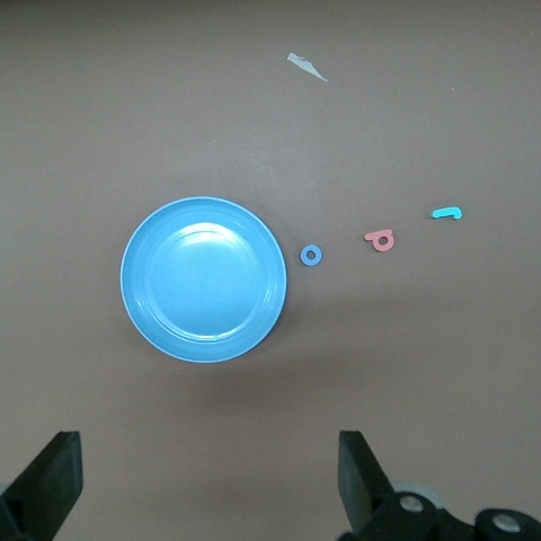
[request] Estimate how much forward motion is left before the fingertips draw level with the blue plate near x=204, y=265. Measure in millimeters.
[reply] 373mm
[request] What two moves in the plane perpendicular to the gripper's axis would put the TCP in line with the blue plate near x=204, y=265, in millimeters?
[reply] left: 32mm, up: 42mm
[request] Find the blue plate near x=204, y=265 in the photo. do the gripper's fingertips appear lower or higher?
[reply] lower
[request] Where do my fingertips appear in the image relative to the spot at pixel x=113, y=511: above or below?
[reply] above
